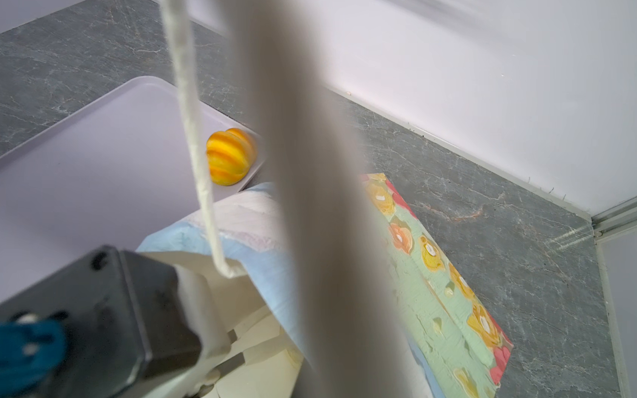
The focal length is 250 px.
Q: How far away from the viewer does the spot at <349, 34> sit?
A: 48.3 cm
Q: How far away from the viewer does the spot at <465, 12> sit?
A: 39.0 cm
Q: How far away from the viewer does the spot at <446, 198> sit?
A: 44.4 cm
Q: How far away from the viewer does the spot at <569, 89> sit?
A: 39.6 cm
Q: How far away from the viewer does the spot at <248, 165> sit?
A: 37.6 cm
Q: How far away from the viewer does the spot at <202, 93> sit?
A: 46.5 cm
